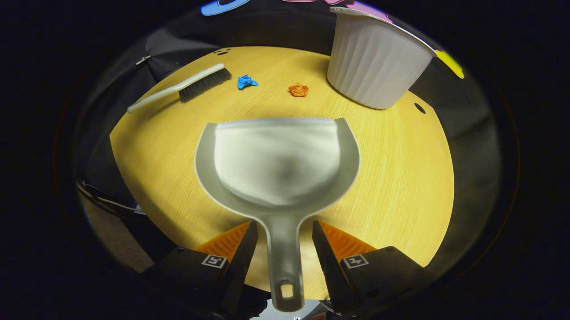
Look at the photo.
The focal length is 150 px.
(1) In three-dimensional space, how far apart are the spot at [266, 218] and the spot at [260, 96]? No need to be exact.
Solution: 248 mm
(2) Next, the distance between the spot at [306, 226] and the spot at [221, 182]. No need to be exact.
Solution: 129 mm
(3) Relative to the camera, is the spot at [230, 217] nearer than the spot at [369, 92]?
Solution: yes
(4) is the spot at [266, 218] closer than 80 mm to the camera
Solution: no
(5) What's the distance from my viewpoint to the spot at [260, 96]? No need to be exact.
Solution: 253 mm
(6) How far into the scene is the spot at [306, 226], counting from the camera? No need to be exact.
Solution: 165 mm
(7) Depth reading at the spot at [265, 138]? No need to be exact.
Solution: 197 mm
